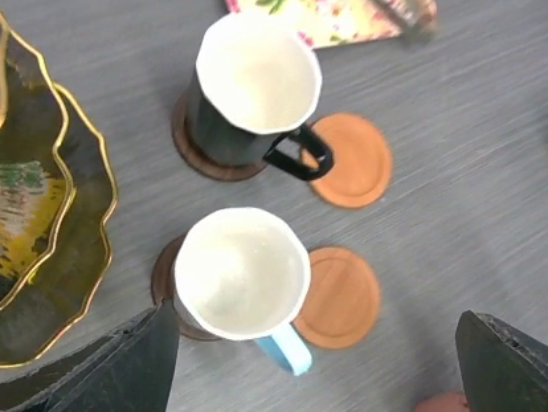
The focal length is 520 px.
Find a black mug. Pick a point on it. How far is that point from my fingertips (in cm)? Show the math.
Where the fingertips would meet: at (320, 321), depth ~ 14.9 cm
Black mug: at (256, 85), depth ~ 34.3 cm
Forward = object depth - fingertip depth = 34.3 - 14.9 = 19.4 cm
Right of the fingertips ~ -4.7 cm
Down from the fingertips ~ -13.2 cm
Total distance = sqrt(forward**2 + right**2 + down**2) = sqrt(19.4**2 + (-4.7)**2 + (-13.2)**2) = 23.9 cm
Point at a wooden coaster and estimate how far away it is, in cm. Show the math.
Pixel: (340, 308)
Edges: (329, 347), (351, 251)
Span in the image = sqrt((351 - 329)**2 + (347 - 251)**2) = 98 px
Actual span ~ 8.6 cm
Depth = focal length * actual span / span in the image = 520 * 8.6 / 98 = 45.6 cm
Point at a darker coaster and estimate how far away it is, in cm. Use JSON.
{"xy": [223, 174], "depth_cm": 43.3}
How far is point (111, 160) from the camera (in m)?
0.408
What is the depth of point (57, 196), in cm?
35.4
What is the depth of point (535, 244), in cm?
55.4
